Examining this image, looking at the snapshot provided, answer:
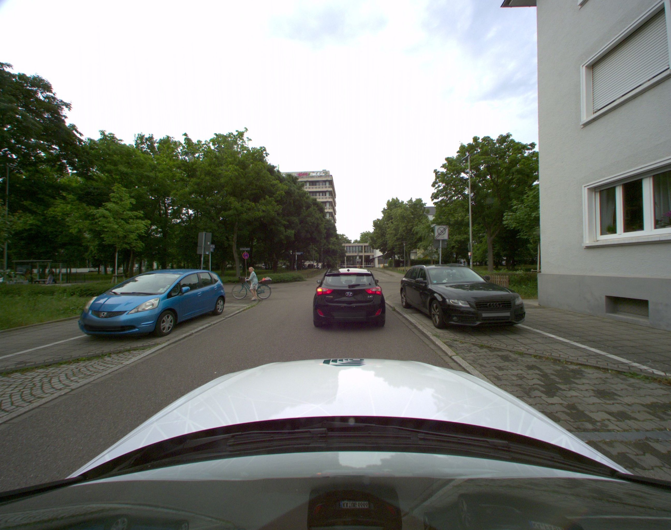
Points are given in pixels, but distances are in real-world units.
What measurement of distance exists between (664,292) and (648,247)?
0.94m

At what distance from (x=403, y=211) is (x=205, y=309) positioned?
38843 mm

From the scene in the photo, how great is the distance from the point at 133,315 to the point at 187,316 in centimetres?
138

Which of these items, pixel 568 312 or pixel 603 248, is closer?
pixel 603 248

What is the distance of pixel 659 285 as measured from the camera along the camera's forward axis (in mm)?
4938

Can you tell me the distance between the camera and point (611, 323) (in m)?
5.38

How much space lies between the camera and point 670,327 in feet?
15.6

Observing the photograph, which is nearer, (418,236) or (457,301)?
(457,301)

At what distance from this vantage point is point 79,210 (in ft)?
85.3

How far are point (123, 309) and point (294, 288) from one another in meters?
12.3

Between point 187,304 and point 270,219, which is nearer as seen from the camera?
point 187,304

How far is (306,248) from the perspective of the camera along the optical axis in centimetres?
4596

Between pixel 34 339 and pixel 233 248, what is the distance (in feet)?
65.4

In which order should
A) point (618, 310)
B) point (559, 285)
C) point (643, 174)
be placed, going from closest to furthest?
point (643, 174) → point (618, 310) → point (559, 285)

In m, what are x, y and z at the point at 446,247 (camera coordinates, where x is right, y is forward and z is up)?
(17.59, 41.59, 2.71)

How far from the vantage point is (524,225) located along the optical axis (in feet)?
48.6

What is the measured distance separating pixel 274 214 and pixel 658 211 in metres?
22.9

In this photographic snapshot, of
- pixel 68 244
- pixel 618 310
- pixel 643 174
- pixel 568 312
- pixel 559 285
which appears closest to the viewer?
pixel 643 174

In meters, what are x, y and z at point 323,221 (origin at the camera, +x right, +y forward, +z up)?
(-2.08, 31.47, 5.16)

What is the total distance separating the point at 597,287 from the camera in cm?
612

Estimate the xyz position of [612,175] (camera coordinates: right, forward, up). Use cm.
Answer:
(629, 580, 202)

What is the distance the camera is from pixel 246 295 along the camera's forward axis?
12384 millimetres

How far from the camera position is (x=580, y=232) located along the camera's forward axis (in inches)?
261
